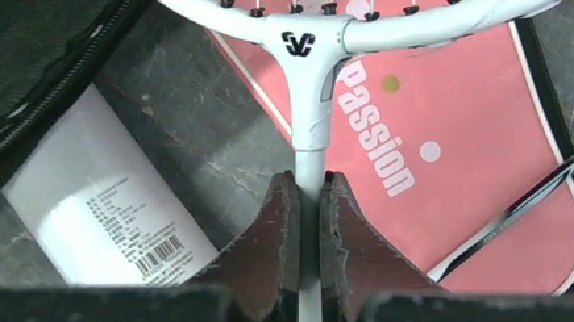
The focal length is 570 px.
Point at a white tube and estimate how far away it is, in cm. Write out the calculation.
Pixel: (107, 220)
Edges: (44, 253), (155, 170)
Span in the image = sqrt((155 - 44)**2 + (253 - 170)**2) = 139 px
Real span ~ 6.2 cm
Depth = focal length * real span / span in the image = 570 * 6.2 / 139 = 25.4 cm
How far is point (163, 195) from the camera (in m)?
0.28
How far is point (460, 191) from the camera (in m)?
0.28
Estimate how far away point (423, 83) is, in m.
0.28
